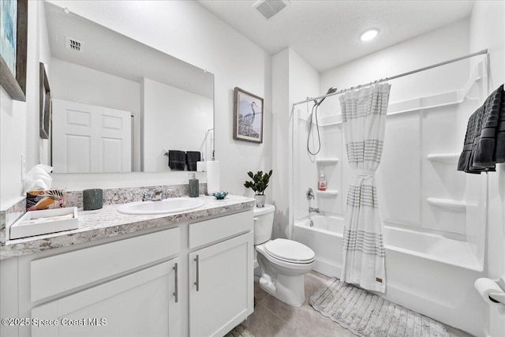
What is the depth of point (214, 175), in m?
1.63
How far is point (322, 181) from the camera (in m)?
2.73
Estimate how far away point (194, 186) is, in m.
1.56
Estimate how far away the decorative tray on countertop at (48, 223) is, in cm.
70.3
